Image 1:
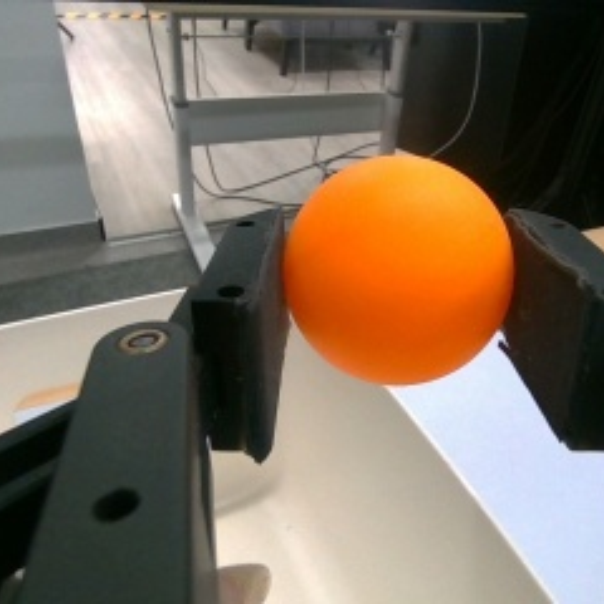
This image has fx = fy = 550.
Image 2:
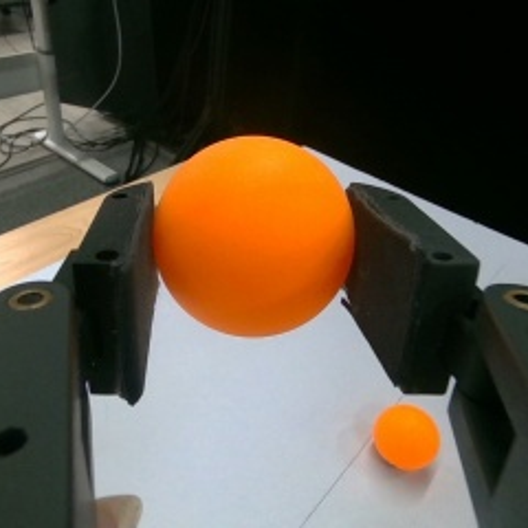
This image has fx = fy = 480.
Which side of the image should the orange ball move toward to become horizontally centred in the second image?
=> Left.
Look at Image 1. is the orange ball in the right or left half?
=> Right.
